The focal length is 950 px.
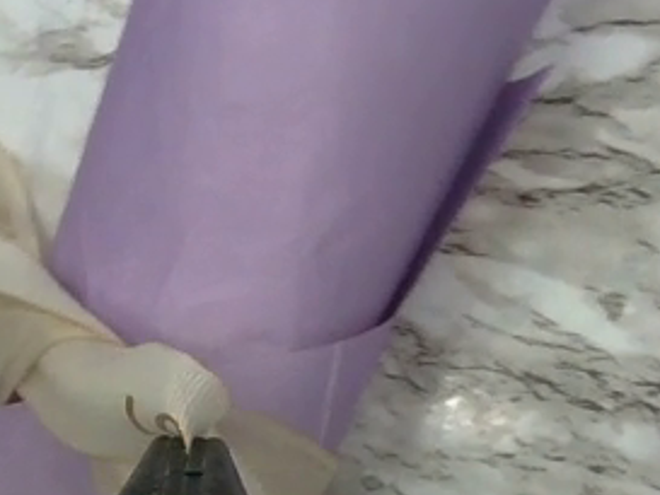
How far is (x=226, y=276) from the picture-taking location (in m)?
0.200

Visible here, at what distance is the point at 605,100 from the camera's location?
0.798 feet

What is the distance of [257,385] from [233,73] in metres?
0.065

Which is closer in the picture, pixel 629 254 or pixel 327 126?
pixel 327 126

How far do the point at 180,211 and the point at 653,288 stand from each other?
110mm

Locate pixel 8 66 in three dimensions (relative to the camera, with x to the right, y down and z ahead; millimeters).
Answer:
(-102, -57, 298)

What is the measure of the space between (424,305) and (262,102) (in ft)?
0.233

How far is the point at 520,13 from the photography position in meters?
0.218

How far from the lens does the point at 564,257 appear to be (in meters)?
0.234

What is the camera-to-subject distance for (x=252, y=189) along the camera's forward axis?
0.198 meters

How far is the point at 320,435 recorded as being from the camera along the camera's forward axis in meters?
0.209

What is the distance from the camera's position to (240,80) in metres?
0.197

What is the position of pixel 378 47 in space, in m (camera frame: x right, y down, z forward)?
(0.009, -0.040, 0.198)

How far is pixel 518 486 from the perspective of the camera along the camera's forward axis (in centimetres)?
22.0

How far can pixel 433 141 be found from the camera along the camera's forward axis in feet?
0.687

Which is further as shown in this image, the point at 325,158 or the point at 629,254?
the point at 629,254

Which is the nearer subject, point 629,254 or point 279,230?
point 279,230

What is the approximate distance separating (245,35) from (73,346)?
0.241 feet

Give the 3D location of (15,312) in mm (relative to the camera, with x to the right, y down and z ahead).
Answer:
(-71, 15, 208)

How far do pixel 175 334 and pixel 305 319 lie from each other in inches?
1.10

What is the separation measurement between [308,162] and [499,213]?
6.4cm
